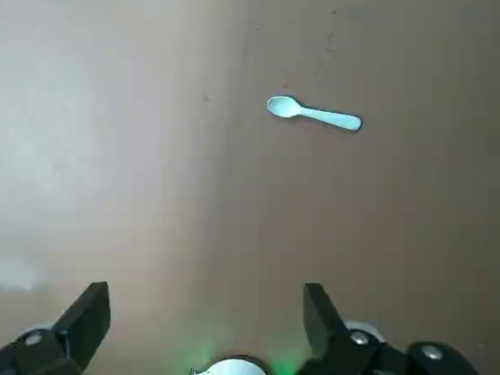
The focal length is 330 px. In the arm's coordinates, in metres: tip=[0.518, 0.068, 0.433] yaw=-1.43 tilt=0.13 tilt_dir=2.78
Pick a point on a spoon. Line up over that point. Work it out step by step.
Spoon: pixel (284, 106)
Where the gripper would land: (239, 145)
Gap right in the picture ≈ 0.075 m
Gap up in the picture ≈ 0.066 m
Picture right, in the arm's axes = (cos(yaw), sin(yaw)) = (cos(-1.43), sin(-1.43)) = (0.140, -0.990)
Picture up, in the arm's axes = (-sin(yaw), cos(yaw)) = (0.990, 0.140)
Move = gap right × picture right + gap up × picture up = 0.075 × (0.140, -0.990) + 0.066 × (0.990, 0.140) = (0.076, -0.065) m
Goal = tip + move = (0.518, 0.068) + (0.076, -0.065) = (0.594, 0.003) m
Length of the move = √(0.076² + (-0.065)²) = 0.100 m
Already lined up (within 0.02 m)? 0.100 ≥ 0.02, so no
